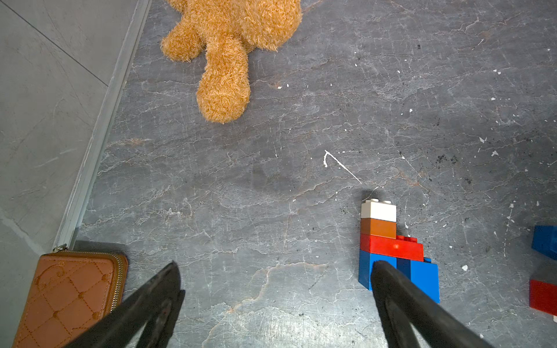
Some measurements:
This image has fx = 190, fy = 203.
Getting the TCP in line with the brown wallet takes 24.5 centimetres to the left and 14.4 centimetres down.
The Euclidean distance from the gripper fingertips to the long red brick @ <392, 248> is 19.9 centimetres.
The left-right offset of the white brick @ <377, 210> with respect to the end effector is 12.6 centimetres to the right.
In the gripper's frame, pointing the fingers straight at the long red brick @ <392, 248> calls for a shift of 13.7 centimetres to the right and 10.0 centimetres down.
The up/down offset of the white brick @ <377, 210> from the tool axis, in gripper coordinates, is 6.9 centimetres down.
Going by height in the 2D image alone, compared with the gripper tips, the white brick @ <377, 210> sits higher.
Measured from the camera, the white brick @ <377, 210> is 24.5 centimetres away.
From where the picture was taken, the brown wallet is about 22.8 centimetres away.
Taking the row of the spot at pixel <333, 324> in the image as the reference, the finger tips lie above it.
